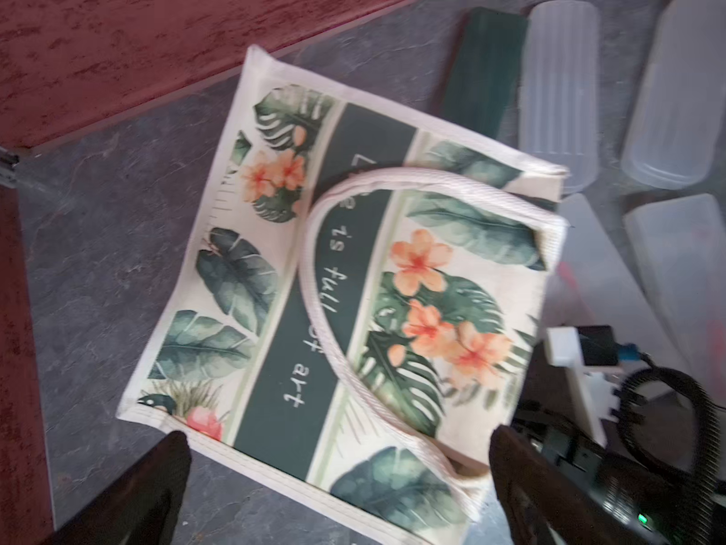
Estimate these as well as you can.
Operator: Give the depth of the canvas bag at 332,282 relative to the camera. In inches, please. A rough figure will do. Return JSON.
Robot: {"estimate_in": 9}
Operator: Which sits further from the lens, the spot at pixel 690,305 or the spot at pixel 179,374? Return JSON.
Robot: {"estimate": "spot at pixel 690,305"}
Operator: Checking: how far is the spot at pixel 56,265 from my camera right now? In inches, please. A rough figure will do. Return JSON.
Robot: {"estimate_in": 15}
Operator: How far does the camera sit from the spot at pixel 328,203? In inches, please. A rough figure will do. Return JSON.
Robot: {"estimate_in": 9}
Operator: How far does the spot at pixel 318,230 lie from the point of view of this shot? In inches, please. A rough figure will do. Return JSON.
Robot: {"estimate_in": 9}
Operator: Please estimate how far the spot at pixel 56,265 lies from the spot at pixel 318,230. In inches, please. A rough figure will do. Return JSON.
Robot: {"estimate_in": 16}
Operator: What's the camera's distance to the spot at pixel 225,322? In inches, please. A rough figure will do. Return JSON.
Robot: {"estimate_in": 9}
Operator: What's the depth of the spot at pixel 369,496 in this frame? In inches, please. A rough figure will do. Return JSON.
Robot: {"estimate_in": 9}
